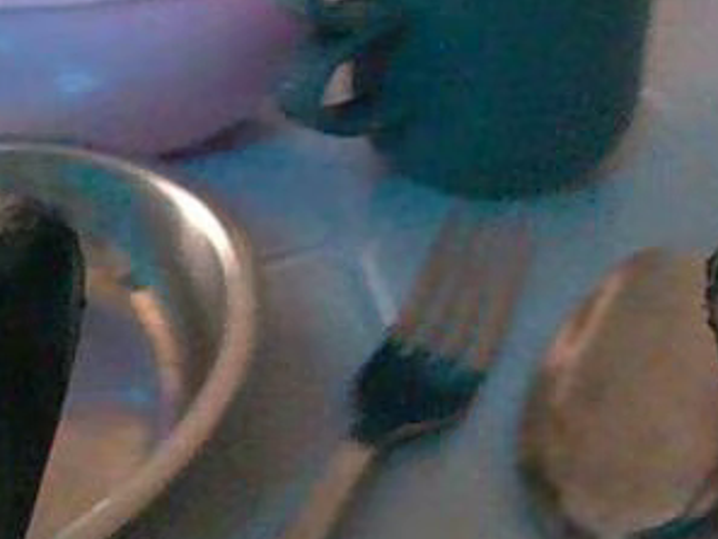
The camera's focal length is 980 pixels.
Depth comparison between the point at (438,269) and the fork seen at (385,412): which is farther?
the point at (438,269)

Distance from camera to the point at (620,351): does it exceed 40 centimetres?
no

If I'm looking through this camera, how far away is the point at (194,436) (cm)?
15.0 centimetres

